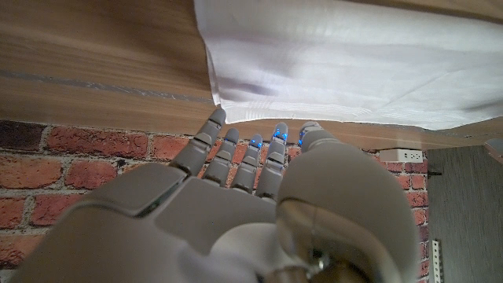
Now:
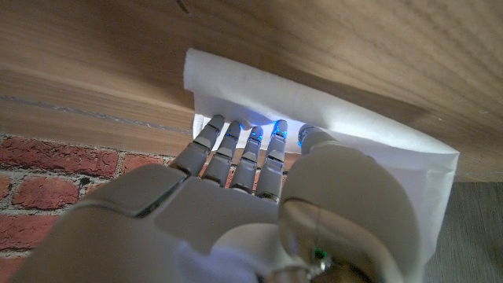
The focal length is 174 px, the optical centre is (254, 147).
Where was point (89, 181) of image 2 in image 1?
[125, 162]
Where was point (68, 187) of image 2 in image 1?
[108, 169]
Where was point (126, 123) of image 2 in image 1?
[152, 97]
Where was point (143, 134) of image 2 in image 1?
[168, 109]
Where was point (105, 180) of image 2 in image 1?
[138, 161]
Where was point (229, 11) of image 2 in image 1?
out of view
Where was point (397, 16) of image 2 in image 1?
out of view
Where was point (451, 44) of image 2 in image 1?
out of view
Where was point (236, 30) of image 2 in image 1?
out of view
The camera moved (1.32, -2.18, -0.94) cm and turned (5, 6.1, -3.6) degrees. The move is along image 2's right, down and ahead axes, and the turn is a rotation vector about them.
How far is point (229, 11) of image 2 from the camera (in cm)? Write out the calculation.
Match in image 1: out of view, so can't triangulate
Depth ≈ 7.8 cm
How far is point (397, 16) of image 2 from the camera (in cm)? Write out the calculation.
Match in image 1: out of view, so can't triangulate
Depth ≈ 7.6 cm
